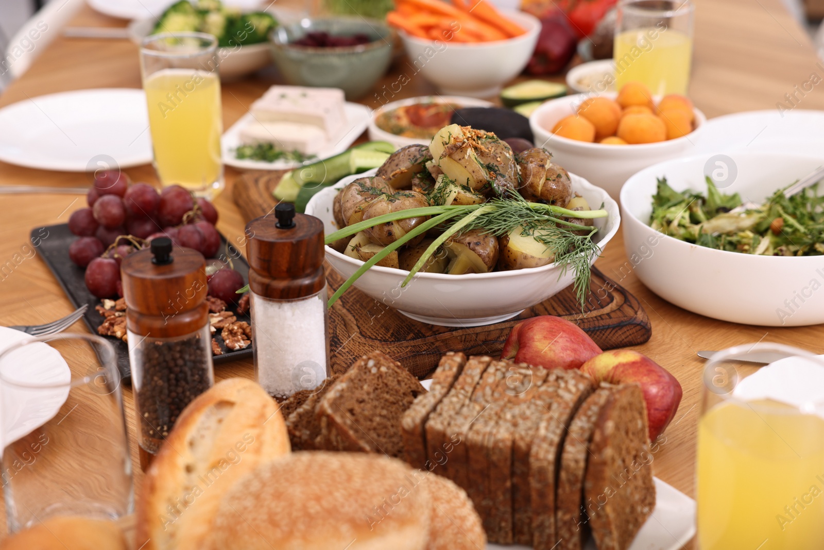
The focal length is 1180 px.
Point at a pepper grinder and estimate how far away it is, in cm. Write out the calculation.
Position in the image: (167, 335)
Edges: (145, 466), (168, 238)
Apparent size = √((168 − 145)² + (466 − 238)²) = 229 px
Real size ≈ 14.2 cm
Distance from the camera = focal length × real size ÷ apparent size = 1180 × 14.2 ÷ 229 = 73.2 cm
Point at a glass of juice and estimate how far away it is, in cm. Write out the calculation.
Position in the image: (185, 110)
Edges: (175, 34), (196, 194)
Apparent size = √((196 − 175)² + (194 − 34)²) = 161 px
Real size ≈ 15.3 cm
Distance from the camera = focal length × real size ÷ apparent size = 1180 × 15.3 ÷ 161 = 112.1 cm
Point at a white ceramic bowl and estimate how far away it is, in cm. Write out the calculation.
Position in the image: (461, 288)
Edges: (343, 276), (607, 242)
Apparent size = √((607 − 343)² + (276 − 242)²) = 266 px
Real size ≈ 19.3 cm
Distance from the camera = focal length × real size ÷ apparent size = 1180 × 19.3 ÷ 266 = 85.6 cm
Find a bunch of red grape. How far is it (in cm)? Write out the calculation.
Position in the image: (134, 226)
Edges: (70, 246), (213, 206)
Apparent size = √((213 − 70)² + (246 − 206)²) = 148 px
Real size ≈ 12.7 cm
Distance from the camera = focal length × real size ÷ apparent size = 1180 × 12.7 ÷ 148 = 101.3 cm
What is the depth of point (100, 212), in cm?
100.1
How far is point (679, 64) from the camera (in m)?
1.263
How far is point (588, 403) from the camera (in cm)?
71.4
